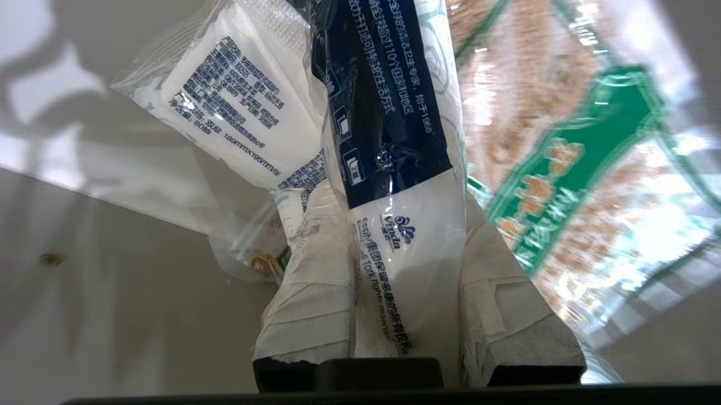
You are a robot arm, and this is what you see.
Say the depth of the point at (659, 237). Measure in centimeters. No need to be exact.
25 cm
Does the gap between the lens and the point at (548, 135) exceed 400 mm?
no
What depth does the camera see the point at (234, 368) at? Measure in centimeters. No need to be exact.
18 cm
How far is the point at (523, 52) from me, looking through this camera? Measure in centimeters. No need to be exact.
15 cm
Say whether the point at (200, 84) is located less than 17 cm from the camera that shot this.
yes
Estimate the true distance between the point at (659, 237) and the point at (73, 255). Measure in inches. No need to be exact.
14 in
